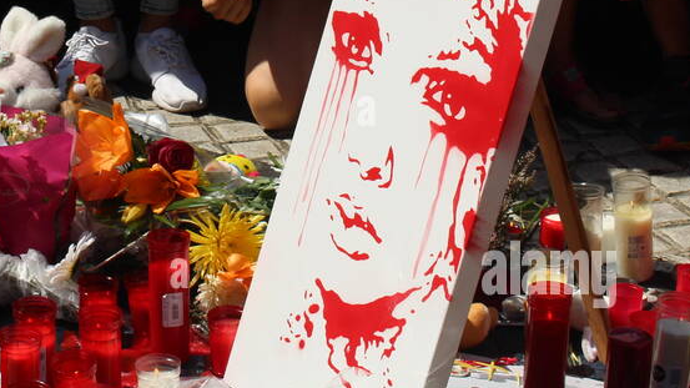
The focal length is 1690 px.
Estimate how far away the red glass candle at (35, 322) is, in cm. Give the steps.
Endpoints: (44, 296), (44, 357)
True size ≈ 12.3 cm
Size in the image = 357 − 296 = 61 px
Depth = focal length × true size ÷ size in the image = 1690 × 12.3 ÷ 61 = 340.8 cm
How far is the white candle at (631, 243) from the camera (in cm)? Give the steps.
Endpoints: (634, 204), (636, 283)
True size ≈ 18.7 cm
Size in the image = √((636 − 634)² + (283 − 204)²) = 79 px
Depth = focal length × true size ÷ size in the image = 1690 × 18.7 ÷ 79 = 400.0 cm
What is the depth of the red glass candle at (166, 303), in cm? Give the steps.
Endpoints: (168, 228), (171, 358)
True size ≈ 27.8 cm
Size in the image = √((171 − 168)² + (358 − 228)²) = 130 px
Depth = focal length × true size ÷ size in the image = 1690 × 27.8 ÷ 130 = 361.4 cm
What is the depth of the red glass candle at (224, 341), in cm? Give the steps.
Endpoints: (225, 305), (216, 376)
True size ≈ 14.9 cm
Size in the image = √((225 − 216)² + (376 − 305)²) = 72 px
Depth = focal length × true size ÷ size in the image = 1690 × 14.9 ÷ 72 = 349.7 cm
